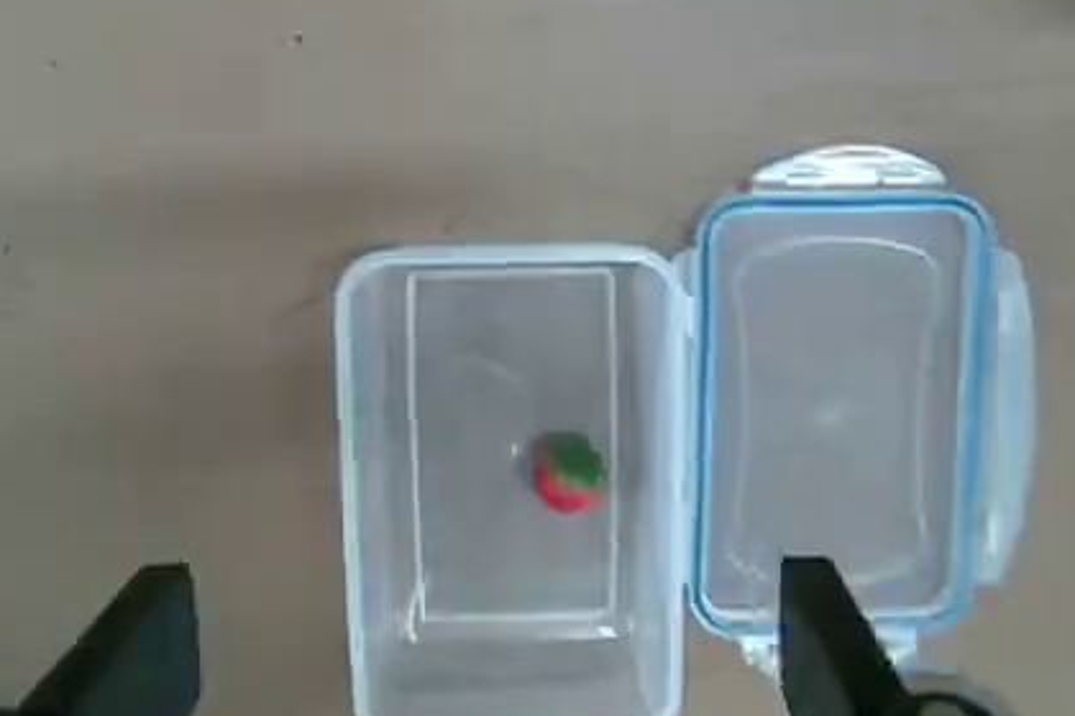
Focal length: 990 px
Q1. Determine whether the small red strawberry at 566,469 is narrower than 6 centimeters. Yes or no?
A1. Yes.

